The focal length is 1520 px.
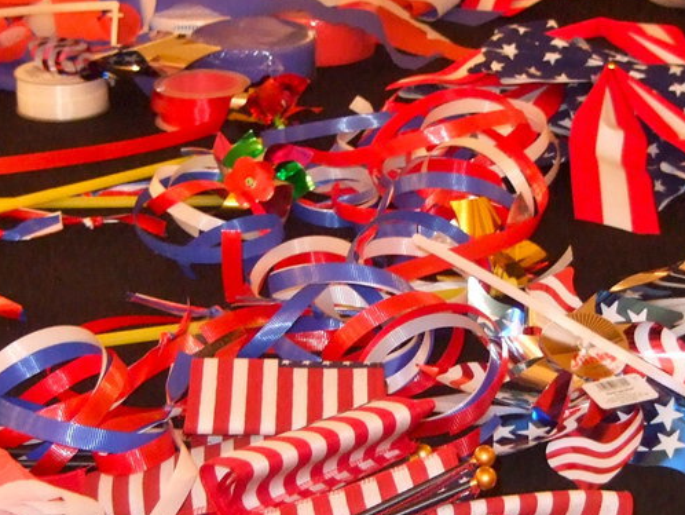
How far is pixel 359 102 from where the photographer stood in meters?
1.57

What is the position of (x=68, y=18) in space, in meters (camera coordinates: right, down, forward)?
(-0.32, -0.28, 1.81)

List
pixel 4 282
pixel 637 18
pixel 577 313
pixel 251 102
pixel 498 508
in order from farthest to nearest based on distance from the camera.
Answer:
pixel 637 18, pixel 251 102, pixel 4 282, pixel 577 313, pixel 498 508

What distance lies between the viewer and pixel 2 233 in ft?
4.44

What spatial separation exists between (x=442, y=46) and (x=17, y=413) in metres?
0.88

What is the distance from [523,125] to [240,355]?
0.44 meters

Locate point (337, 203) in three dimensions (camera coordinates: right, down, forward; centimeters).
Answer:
(0, -5, 140)

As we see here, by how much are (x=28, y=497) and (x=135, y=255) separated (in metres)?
0.43

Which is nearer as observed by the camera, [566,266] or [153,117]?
[566,266]

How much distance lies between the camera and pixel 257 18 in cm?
179

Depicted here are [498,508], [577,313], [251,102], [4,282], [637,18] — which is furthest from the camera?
[637,18]

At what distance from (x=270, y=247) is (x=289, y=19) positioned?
535 millimetres

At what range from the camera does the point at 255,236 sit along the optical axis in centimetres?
131

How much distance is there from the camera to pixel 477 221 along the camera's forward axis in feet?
4.24

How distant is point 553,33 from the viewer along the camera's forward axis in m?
1.65

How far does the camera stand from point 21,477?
98 cm

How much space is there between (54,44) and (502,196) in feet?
2.14

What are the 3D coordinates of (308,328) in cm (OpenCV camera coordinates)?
(-3, 5, 117)

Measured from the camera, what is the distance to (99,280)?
4.19 ft

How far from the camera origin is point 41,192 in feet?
4.73

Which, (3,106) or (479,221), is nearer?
(479,221)

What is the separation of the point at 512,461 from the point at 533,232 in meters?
0.36

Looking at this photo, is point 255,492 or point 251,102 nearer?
point 255,492
